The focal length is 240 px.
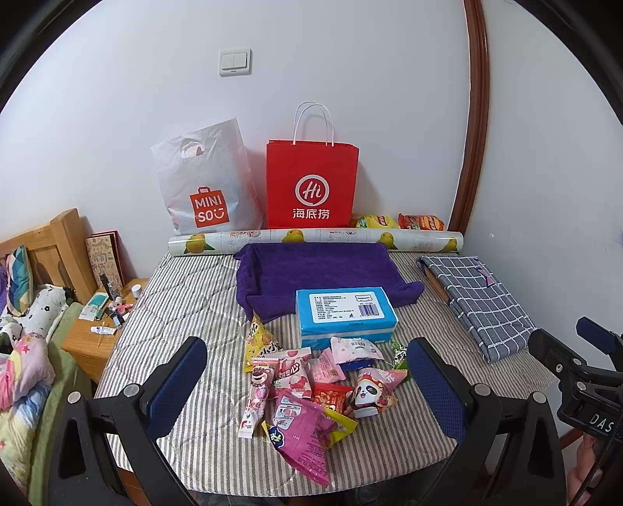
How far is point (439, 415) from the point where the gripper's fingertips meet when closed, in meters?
0.082

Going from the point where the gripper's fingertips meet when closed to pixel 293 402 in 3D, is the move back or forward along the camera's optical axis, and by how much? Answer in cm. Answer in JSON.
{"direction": "forward", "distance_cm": 12.2}

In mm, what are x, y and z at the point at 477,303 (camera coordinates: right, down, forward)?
(381, 74, 433)

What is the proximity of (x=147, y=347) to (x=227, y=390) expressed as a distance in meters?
0.175

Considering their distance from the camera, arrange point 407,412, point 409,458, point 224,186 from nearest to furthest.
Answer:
point 409,458 < point 407,412 < point 224,186

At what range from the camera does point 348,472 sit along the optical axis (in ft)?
0.682

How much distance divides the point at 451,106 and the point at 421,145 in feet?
0.679

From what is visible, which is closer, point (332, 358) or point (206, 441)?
point (206, 441)

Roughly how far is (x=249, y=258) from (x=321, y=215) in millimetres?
229

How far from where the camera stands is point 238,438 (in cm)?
23.9

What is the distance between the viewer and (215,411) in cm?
26.7

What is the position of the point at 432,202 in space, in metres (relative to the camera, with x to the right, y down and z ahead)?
(0.459, -0.248, 0.762)

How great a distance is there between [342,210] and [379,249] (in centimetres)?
14.1

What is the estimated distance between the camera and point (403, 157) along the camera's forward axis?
665mm

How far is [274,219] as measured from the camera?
2.021 ft

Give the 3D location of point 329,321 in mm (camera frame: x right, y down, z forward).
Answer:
(34, 76, 348)

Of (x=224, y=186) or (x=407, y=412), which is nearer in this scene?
(x=407, y=412)

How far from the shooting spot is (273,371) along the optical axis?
0.305 m

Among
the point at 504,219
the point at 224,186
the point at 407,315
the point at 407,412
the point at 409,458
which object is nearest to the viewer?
the point at 409,458

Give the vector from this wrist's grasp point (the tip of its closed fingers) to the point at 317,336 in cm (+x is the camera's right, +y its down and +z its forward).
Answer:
(1.6, 6.6, 22.1)

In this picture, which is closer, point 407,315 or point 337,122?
point 407,315

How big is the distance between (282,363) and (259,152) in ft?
1.837

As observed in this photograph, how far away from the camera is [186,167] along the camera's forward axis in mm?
465

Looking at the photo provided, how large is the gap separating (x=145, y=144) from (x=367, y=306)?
75.1cm

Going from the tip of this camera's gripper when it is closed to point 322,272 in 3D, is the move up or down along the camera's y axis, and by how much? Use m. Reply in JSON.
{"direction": "up", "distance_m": 0.029}

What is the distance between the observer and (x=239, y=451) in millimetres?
224

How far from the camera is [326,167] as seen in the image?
21.35 inches
